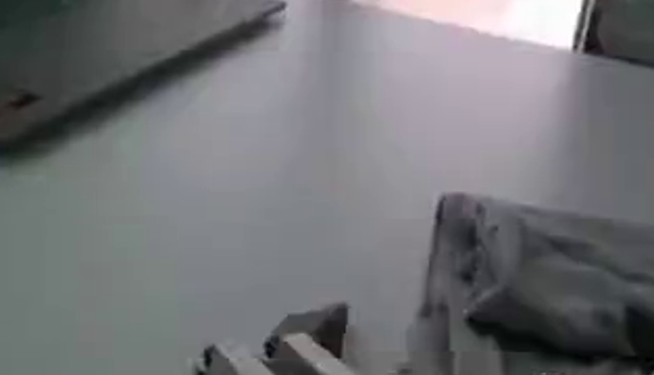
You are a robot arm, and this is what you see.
Q: please estimate depth for point x=594, y=226
In cm, please. Digits only.
A: 28.8
Q: How big is the depth gap between point x=69, y=55 and point x=69, y=332 in cm? Digits only.
A: 19.0
Q: Distance of point x=261, y=88 from the lens in cm? Digits only.
A: 43.6
Q: Which is at less depth: point x=367, y=313 or point x=430, y=90?
A: point x=367, y=313
Q: Tell me how far it is between point x=594, y=226 and point x=69, y=55. In cm, please. Digits only.
A: 29.9
Q: If I'm looking through this camera, how far away is point x=53, y=223 in cm? Digits only.
A: 27.1
